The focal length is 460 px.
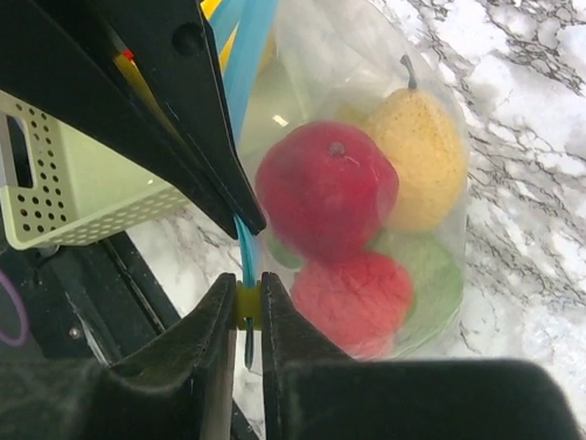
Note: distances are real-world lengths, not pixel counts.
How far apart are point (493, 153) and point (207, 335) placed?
1.105 feet

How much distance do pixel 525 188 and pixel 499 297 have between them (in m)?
0.09

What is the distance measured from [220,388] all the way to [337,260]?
152 millimetres

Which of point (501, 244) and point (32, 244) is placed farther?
point (32, 244)

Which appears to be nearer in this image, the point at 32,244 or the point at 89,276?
the point at 32,244

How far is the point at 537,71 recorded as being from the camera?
0.37 metres

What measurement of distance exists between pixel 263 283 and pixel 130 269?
355 millimetres

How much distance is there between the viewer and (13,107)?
17.55 inches

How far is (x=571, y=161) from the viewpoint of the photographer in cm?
35.3

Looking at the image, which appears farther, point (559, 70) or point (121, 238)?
point (121, 238)

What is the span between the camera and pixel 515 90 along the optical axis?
371 millimetres

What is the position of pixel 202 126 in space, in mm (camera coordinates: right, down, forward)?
(-25, -26, 124)

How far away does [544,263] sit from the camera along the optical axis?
1.148 ft

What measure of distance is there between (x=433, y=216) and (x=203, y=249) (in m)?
0.23

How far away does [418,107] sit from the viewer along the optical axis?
260mm

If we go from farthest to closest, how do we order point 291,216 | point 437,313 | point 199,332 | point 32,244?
point 32,244 > point 437,313 > point 291,216 > point 199,332

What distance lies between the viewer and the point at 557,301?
1.131ft

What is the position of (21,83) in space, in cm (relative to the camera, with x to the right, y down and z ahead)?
(-5.6, -2.8, 9.0)

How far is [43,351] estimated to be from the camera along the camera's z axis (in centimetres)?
46.7

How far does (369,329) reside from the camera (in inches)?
9.37

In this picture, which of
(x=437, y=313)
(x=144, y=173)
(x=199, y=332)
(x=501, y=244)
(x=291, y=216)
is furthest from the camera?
(x=144, y=173)

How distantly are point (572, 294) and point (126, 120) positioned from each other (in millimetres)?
346

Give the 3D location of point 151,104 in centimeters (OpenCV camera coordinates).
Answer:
(-3.7, -3.0, 11.6)
